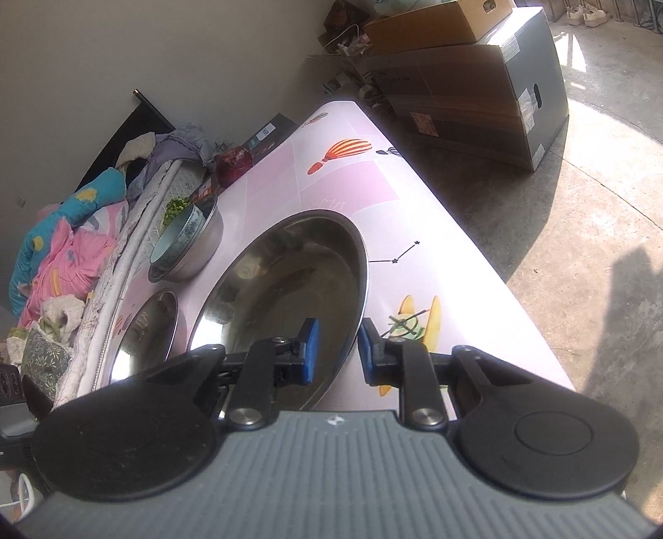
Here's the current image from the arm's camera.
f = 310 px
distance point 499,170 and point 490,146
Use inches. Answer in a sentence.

The direct distance between point 499,170 and point 490,146 works out to 3.1 in.

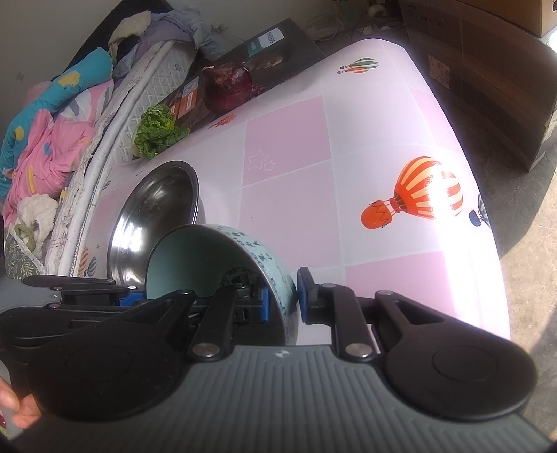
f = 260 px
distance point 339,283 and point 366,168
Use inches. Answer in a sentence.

The direct distance between point 339,283 and point 366,168 works out to 3.9 in.

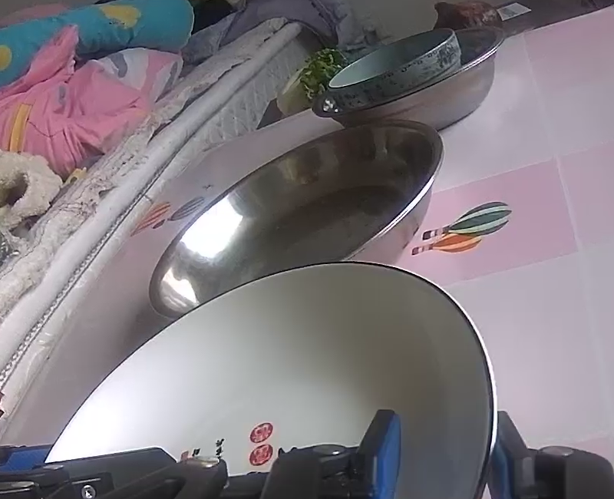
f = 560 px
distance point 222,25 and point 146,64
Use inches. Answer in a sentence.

The direct distance between point 222,25 and point 146,64 works out to 16.3 in.

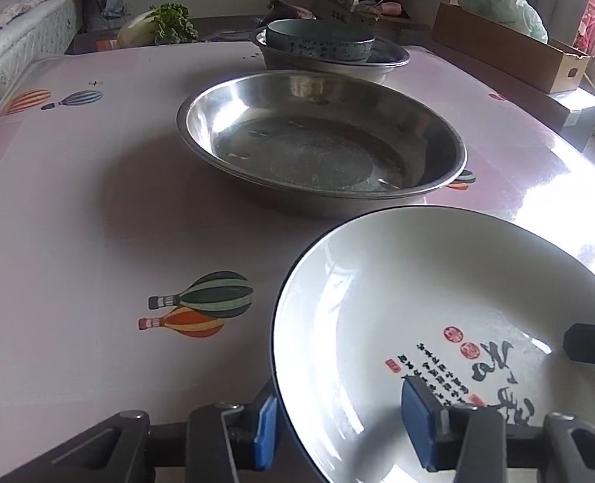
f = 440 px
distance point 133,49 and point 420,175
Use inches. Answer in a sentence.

The direct distance between point 133,49 and point 420,175 works out to 17.2 in.

